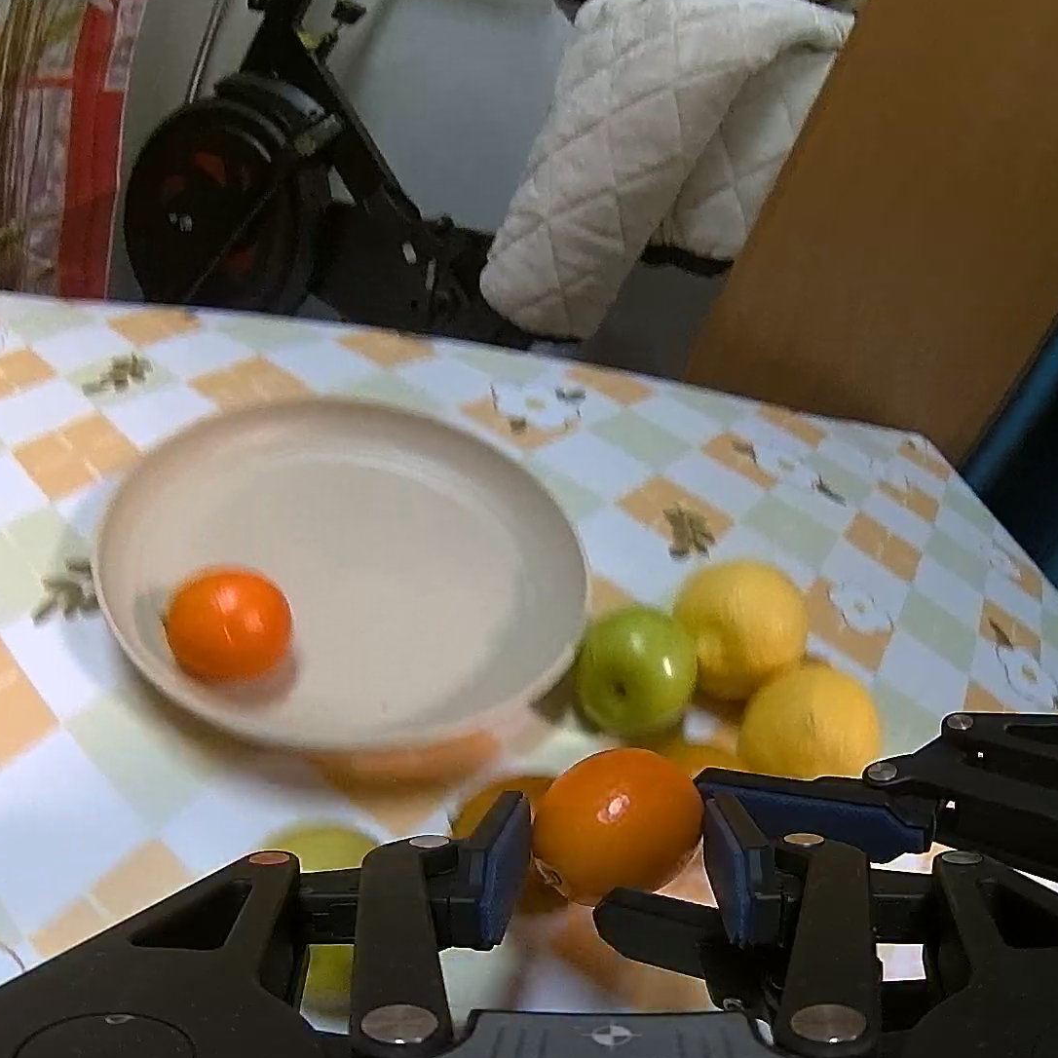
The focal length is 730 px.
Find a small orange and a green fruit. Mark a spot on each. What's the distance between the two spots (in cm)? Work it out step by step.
Small orange: at (227, 618), depth ≈ 20.8 cm
Green fruit: at (638, 653), depth ≈ 25.6 cm
Difference across the image ≈ 13.1 cm
Depth difference = 25.6 − 20.8 = 4.8 cm
Total distance = √(difference across the image² + depth difference²) = √(13.1² + 4.8²) = 14.0 cm
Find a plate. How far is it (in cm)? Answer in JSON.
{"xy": [427, 570], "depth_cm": 29.5}
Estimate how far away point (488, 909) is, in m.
0.105
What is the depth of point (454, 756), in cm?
24.6
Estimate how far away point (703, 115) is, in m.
0.639
